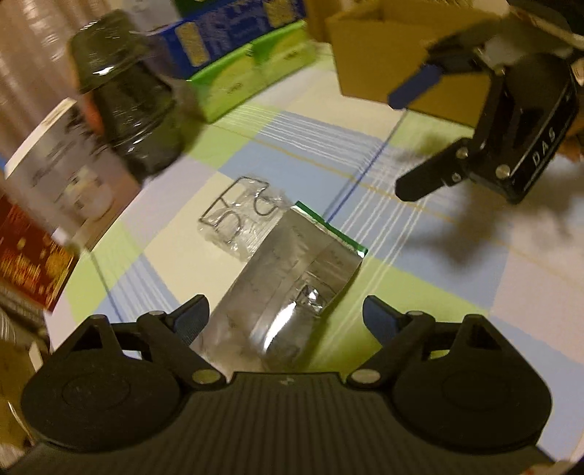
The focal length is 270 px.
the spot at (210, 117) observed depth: 41.1 cm
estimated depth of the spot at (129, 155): 32.5 cm
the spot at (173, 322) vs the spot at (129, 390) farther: the spot at (173, 322)
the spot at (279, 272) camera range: 20.1 cm
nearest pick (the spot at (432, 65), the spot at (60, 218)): the spot at (432, 65)
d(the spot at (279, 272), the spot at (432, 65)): 20.2 cm
